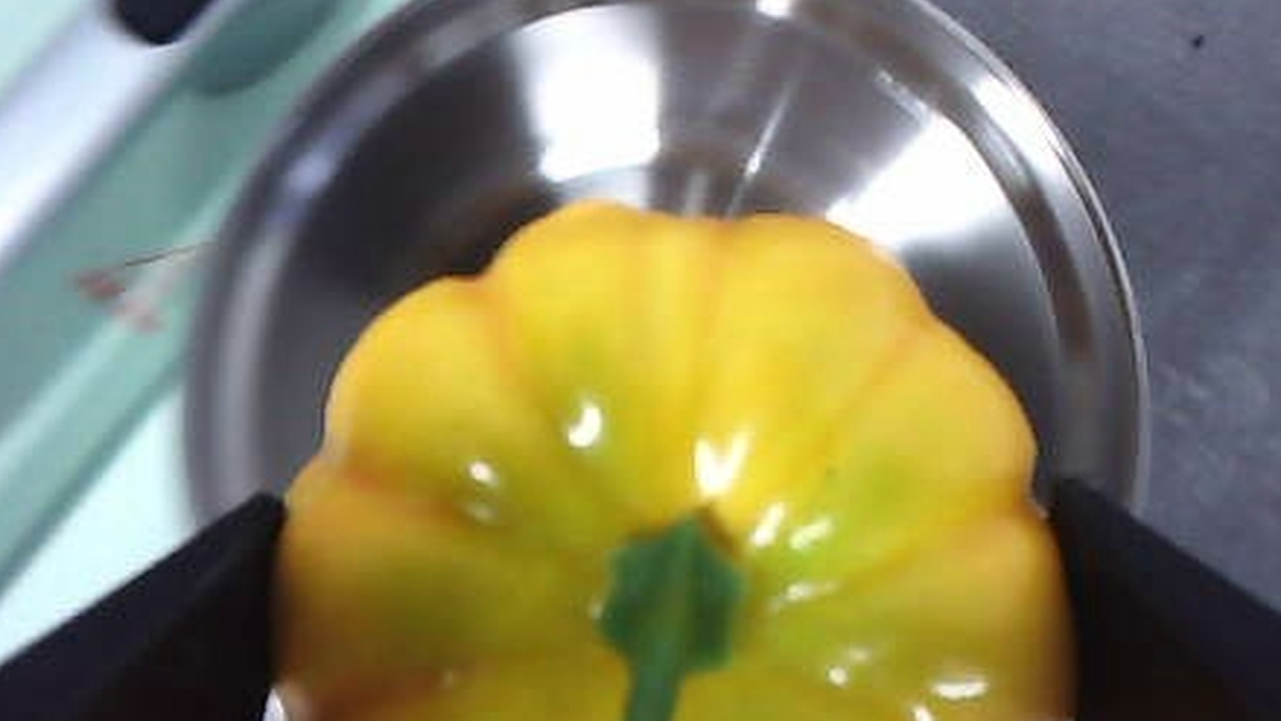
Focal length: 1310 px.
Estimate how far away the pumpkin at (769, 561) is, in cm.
11.1
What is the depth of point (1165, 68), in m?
0.379
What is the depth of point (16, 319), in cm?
25.5
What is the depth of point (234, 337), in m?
0.213
